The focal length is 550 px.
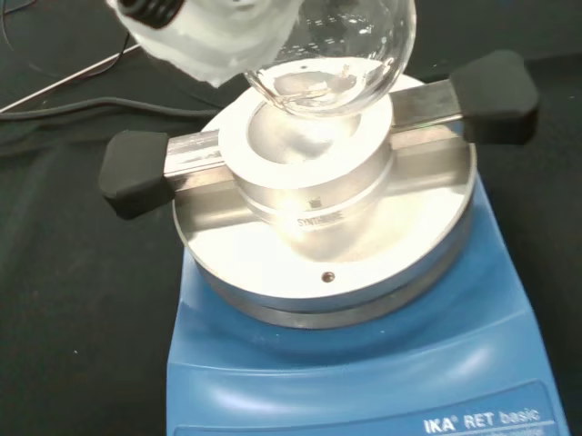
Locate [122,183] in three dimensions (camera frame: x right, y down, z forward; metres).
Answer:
(-0.076, -0.016, 0.248)

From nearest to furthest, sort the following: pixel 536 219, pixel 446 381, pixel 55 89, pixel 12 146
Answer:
pixel 446 381, pixel 536 219, pixel 12 146, pixel 55 89

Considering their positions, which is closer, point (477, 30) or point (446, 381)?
point (446, 381)

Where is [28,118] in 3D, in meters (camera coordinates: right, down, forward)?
(-0.238, -0.090, 0.503)

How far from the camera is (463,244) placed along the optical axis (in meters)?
0.251

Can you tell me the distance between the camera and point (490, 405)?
0.215 meters

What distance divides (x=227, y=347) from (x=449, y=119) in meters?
0.138

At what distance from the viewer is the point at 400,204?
23.8cm

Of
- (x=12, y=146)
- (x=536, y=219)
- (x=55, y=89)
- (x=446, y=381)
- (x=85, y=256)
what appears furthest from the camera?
(x=55, y=89)

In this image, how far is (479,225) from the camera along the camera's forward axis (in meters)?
0.263

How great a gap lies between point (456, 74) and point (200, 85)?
0.284 metres

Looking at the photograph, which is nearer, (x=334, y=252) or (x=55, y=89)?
(x=334, y=252)

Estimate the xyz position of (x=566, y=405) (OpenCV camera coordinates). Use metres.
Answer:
(0.128, 0.088, 0.263)

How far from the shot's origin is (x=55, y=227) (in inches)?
16.14

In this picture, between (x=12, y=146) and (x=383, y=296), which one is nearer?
(x=383, y=296)

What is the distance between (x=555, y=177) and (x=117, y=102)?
353 mm

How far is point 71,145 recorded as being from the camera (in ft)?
1.531

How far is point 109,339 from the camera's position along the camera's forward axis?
13.37 inches

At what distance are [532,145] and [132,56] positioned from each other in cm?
36.7

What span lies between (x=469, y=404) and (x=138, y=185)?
0.165 m

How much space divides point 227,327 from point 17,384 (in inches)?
6.34

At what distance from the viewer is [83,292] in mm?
366

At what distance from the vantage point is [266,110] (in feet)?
0.842
